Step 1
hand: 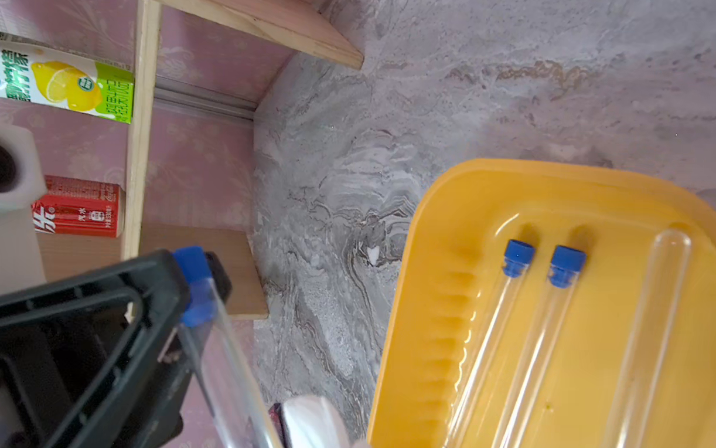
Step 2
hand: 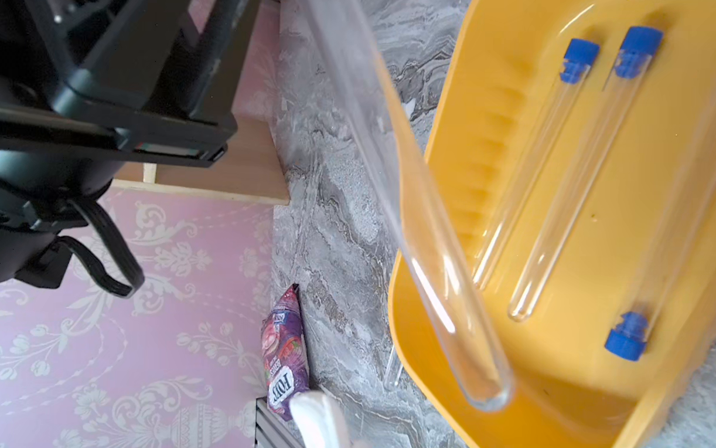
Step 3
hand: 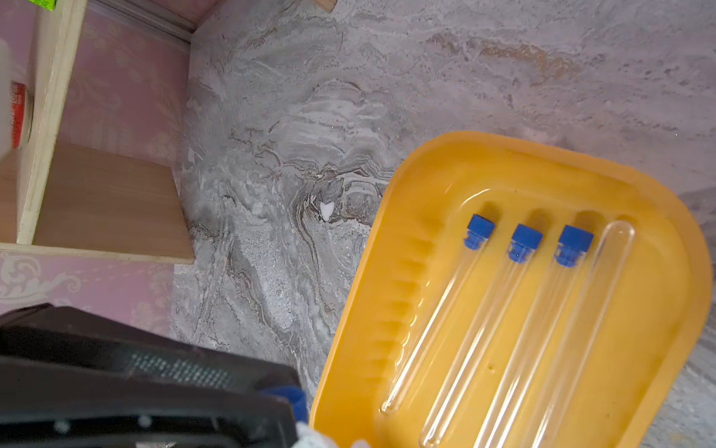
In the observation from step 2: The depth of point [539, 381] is 9.7 in.
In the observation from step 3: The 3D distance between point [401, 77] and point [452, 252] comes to 6.0 in.
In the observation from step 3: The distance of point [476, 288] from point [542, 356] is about 2.2 in.
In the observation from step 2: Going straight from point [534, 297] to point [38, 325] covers 26.9 in.
